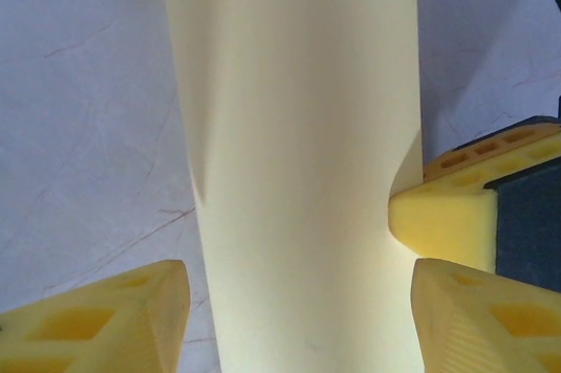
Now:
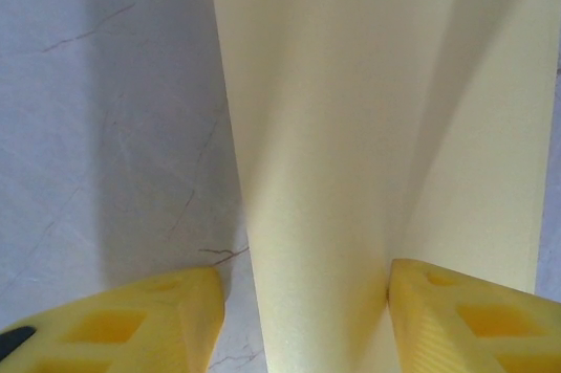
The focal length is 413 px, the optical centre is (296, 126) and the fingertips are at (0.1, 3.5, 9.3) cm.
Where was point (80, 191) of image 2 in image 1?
[67, 164]
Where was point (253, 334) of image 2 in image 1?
[200, 281]
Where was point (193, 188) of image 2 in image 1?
[153, 161]
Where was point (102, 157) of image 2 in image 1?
[85, 137]
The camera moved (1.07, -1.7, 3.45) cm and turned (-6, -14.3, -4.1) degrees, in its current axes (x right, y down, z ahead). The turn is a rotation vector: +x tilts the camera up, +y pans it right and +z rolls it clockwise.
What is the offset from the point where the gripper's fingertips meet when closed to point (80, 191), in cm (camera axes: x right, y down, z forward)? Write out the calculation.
Match in image 1: (67, 164)
Lens distortion: small
Corrected for the turn = (67, 164) rotated by (6, 14.3, 4.1) degrees = (188, 108)
Parallax in x = 188 - 80 = 108 px
Pixels from centre = 188 - 296 = -108 px
Depth = (focal length * move right - pixels from centre * move ahead) / parallax = (413 * 1.07 - (-108) * 3.45) / 108 = (441.91 - (-372.6)) / 108 = 814.51 / 108 = 7.5 cm
Right of the camera = (x - centre x) * depth / focal length = (80 - 296) * 7.5 / 413 = -3.9 cm
Down from the camera = (y - centre y) * depth / focal length = (191 - 126) * 7.5 / 413 = 1.2 cm
From the fingertips = (right, down, depth) - fingertips = (-3.9, 1.2, 7.5) - (0.1, 3.5, 9.3) = (-4.0, -2.3, -1.8) cm
Between the fingers? no
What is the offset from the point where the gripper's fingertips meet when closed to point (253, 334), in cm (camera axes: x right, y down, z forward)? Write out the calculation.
Match in image 1: (200, 281)
Lens distortion: small
Corrected for the turn = (200, 281) rotated by (6, 14.3, 4.1) degrees = (297, 226)
Parallax in y = 226 - 334 = -108 px
Pixels from centre = 226 - 126 = 100 px
Depth = (focal length * move down - pixels from centre * move ahead) / parallax = (413 * (-1.7) - 100 * 3.45) / (-108) = (-702.1 - 345) / (-108) = -1047.1 / (-108) = 9.7 cm
Right of the camera = (x - centre x) * depth / focal length = (253 - 296) * 9.7 / 413 = -1.0 cm
Down from the camera = (y - centre y) * depth / focal length = (334 - 126) * 9.7 / 413 = 4.9 cm
From the fingertips = (right, down, depth) - fingertips = (-1.0, 4.9, 9.7) - (0.1, 3.5, 9.3) = (-1.1, 1.4, 0.4) cm
Between the fingers? maybe
